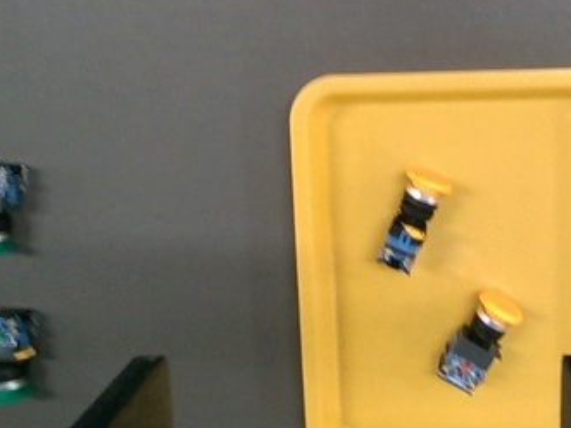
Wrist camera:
[INFO] straight-line distance the spot at (21,297) to the yellow tray at (357,382): 31.7 centimeters
[INFO] depth reading for the yellow tray at (357,382): 59.5 centimeters
[INFO] dist the spot at (142,223) to the spot at (230,161): 9.9 centimeters
